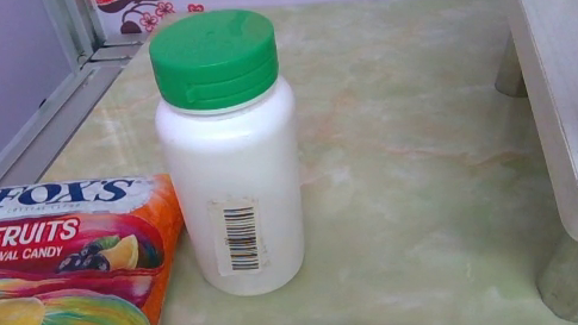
If the upright white bottle at [230, 168] were exchanged with the fruit candy packet at [51, 323], would the upright white bottle at [230, 168] have to travel leftward in the camera's view?
Answer: yes
Say someone nudges the fruit candy packet at [51, 323] straight away from the middle of the picture. Would it slide right or left?
Answer: left
